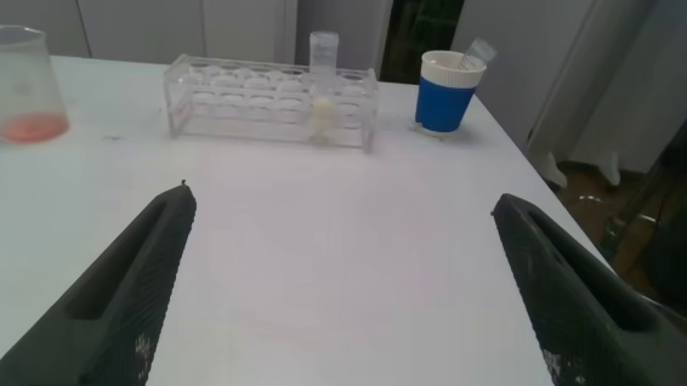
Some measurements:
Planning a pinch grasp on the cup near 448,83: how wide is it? about 2.4 inches
